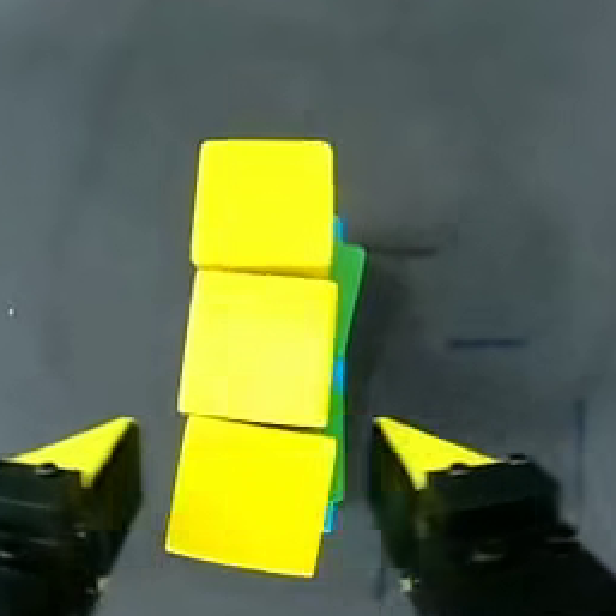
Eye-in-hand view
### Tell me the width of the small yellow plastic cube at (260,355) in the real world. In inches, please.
Maybe 1.2 in.

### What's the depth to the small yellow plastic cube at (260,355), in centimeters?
Close to 10.0 cm.

